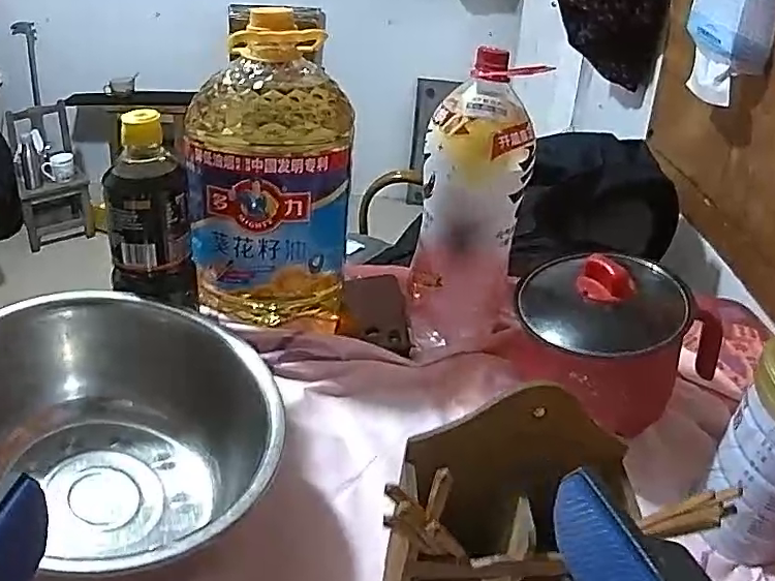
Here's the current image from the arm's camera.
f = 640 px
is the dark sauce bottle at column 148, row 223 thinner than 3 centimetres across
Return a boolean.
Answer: false
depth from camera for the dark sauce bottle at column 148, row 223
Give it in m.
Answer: 0.514 metres
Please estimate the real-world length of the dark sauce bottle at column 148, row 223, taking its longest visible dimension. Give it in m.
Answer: 0.166 metres
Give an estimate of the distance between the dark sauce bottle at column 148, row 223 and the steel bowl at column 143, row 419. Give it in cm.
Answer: 17.2 centimetres
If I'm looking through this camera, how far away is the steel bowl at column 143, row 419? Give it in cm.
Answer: 54.5 centimetres
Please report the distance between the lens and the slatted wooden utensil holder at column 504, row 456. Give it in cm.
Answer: 36.0 centimetres
